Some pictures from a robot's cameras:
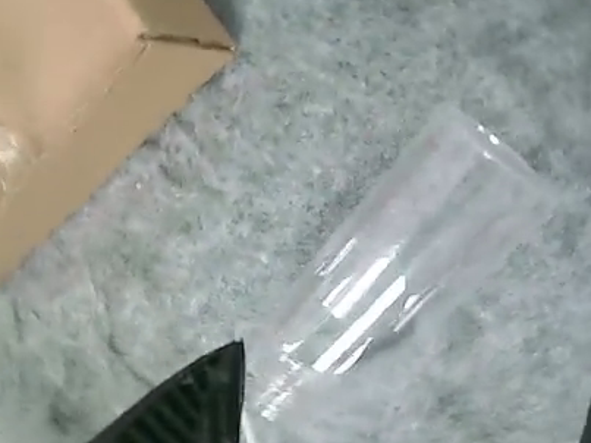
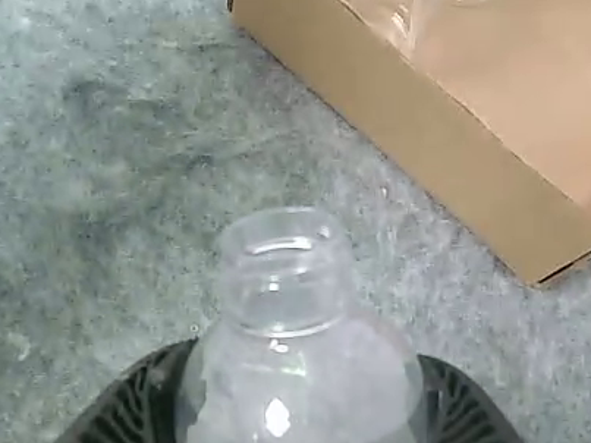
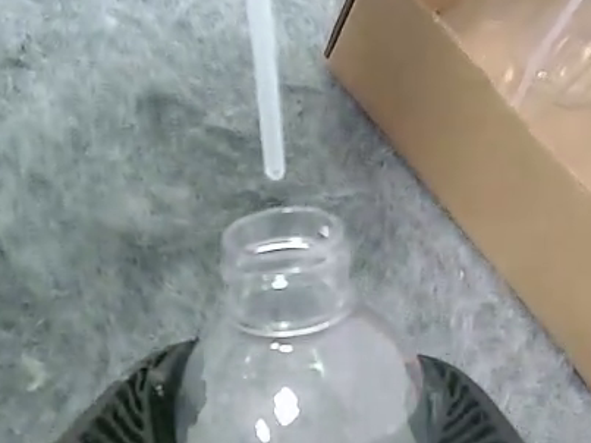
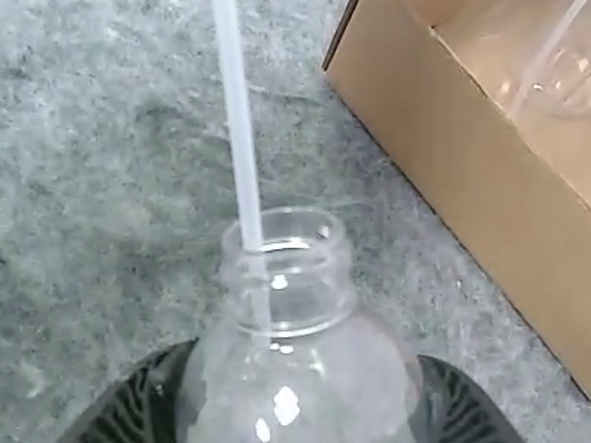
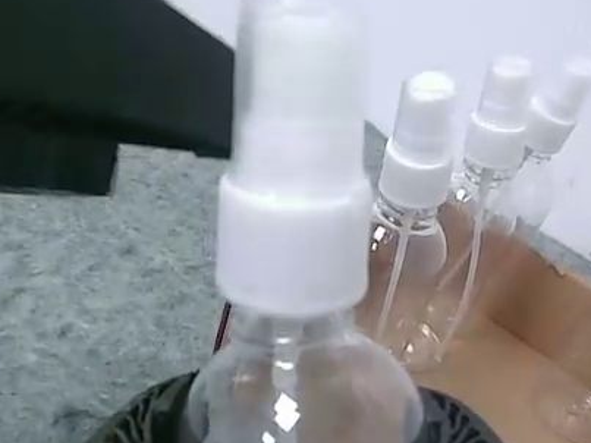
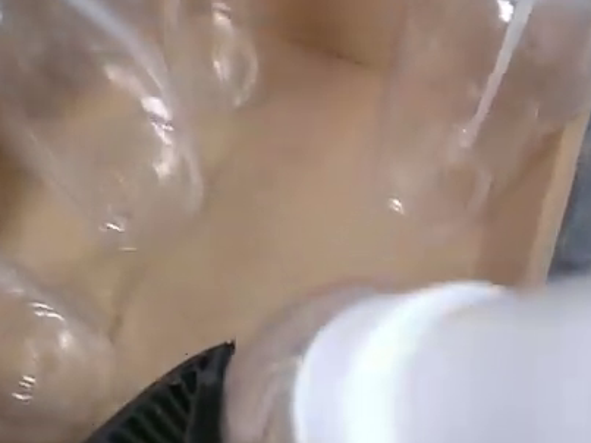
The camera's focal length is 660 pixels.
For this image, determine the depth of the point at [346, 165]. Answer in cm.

Around 21.9 cm.

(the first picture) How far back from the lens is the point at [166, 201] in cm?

Maybe 24.4 cm.

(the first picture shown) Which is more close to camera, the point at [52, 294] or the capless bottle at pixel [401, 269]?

That's the capless bottle at pixel [401, 269].

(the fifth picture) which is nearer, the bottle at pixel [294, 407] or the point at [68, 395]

The bottle at pixel [294, 407] is nearer.

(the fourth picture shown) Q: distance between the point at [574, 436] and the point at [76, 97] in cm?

Estimated: 18.9 cm.

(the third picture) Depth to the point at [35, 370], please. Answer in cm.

The camera is 17.1 cm from the point at [35, 370].

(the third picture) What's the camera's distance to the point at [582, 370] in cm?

It's about 20.5 cm away.

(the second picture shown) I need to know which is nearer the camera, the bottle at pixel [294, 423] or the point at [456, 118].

Should be the bottle at pixel [294, 423].

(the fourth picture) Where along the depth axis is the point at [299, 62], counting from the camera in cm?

That's 24.5 cm.

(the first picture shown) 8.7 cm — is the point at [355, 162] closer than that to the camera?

No.

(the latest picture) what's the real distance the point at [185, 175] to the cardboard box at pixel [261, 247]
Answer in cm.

3.3 cm

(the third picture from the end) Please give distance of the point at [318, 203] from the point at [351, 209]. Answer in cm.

Close to 1.1 cm.

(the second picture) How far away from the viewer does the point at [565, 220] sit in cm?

Somewhere near 19.6 cm.

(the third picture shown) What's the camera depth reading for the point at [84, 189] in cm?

Depth: 19.8 cm.

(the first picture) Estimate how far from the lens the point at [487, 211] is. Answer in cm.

20.6 cm from the camera.

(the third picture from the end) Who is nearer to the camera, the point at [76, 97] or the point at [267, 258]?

The point at [267, 258] is closer.

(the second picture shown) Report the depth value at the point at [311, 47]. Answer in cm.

Depth: 23.3 cm.

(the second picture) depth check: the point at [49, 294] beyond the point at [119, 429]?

Yes.

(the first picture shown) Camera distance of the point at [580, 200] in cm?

Roughly 19.6 cm from the viewpoint.

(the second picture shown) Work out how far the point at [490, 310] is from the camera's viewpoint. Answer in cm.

Somewhere near 22.7 cm.

